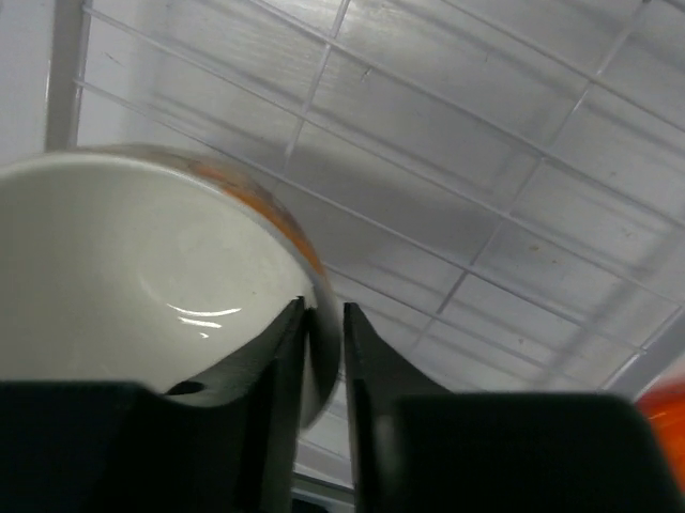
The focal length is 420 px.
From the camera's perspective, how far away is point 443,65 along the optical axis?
179 millimetres

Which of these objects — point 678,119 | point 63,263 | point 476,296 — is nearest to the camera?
point 63,263

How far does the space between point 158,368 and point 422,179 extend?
0.143 metres

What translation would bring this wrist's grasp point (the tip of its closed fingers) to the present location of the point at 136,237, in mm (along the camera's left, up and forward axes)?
(72, 26, 9)

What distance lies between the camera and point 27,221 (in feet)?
0.426

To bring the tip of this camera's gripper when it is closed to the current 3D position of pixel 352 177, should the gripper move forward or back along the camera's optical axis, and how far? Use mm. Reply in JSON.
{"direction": "forward", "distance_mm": 56}

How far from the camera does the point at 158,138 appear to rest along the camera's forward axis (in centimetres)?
20.7

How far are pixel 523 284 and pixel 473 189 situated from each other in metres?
0.060

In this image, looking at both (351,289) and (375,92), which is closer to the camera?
(375,92)

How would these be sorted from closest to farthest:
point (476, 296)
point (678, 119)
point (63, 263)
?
point (63, 263) → point (678, 119) → point (476, 296)

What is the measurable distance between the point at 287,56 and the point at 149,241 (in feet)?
0.327

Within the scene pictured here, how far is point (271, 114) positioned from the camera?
19.7cm

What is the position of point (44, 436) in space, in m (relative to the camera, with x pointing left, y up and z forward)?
(0.022, -0.013, 0.031)

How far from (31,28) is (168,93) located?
0.219 feet

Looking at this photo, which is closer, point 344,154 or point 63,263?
point 63,263

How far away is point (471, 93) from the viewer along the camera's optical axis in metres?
0.183

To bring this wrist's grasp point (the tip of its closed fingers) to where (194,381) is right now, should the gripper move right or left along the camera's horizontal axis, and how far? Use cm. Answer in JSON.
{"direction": "left", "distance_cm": 2.2}

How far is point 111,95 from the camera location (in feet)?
0.655

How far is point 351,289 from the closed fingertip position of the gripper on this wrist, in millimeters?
84

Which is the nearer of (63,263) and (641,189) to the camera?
(63,263)

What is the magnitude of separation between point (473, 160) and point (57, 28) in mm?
201

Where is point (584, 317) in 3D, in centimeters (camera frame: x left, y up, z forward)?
(-13.2, -3.2, 22.5)

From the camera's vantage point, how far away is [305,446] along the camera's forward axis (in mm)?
293

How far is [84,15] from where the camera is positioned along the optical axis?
0.186 metres

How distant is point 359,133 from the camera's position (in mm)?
196

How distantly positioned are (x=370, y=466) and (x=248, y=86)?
18.0cm

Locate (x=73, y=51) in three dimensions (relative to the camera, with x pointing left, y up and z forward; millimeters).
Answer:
(125, 97, 193)
